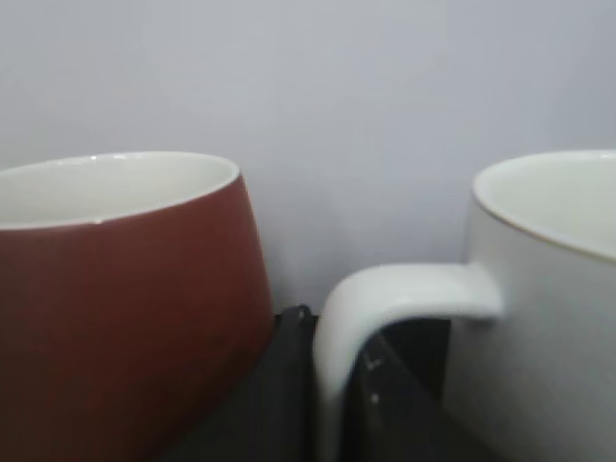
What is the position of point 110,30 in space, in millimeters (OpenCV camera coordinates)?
(-81, -82, 209)

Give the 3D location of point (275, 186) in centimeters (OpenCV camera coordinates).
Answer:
(-1.5, -2.0, 23.0)

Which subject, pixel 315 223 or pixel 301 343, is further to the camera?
pixel 315 223

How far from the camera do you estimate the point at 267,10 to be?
20.4 cm

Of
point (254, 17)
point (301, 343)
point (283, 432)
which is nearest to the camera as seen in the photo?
point (283, 432)

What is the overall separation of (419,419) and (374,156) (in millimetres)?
158

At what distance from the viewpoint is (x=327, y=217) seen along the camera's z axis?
0.768ft

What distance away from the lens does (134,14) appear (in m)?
0.209

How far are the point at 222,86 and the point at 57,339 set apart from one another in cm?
13.3

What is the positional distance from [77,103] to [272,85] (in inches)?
3.35

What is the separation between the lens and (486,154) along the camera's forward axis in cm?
21.6

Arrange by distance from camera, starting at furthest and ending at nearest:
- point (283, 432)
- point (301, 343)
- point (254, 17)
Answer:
point (254, 17) → point (301, 343) → point (283, 432)

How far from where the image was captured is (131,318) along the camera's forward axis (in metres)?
0.119

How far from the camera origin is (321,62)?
20.8 cm

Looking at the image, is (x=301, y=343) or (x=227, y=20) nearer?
(x=301, y=343)

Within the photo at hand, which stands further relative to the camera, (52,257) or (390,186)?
(390,186)

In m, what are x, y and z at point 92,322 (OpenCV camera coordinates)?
(-0.048, 0.020, 0.115)

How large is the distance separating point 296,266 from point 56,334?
0.140m

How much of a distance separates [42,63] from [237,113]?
85mm

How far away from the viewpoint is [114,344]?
0.118m

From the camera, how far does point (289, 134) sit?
218 millimetres

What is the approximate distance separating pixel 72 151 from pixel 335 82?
0.402 ft

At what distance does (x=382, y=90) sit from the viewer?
210mm
